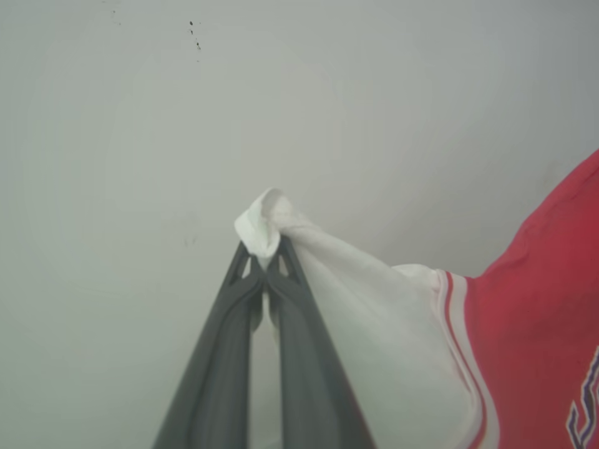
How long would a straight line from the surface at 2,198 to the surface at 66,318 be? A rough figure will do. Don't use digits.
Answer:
seven inches
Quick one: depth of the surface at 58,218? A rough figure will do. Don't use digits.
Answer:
fifteen inches
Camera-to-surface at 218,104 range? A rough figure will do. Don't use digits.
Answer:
sixteen inches
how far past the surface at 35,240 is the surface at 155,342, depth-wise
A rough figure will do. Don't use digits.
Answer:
three inches
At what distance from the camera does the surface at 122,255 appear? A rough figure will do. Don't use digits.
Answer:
seventeen inches
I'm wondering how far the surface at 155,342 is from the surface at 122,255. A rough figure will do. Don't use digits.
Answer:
six inches
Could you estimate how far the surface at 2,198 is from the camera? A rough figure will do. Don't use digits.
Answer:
fourteen inches
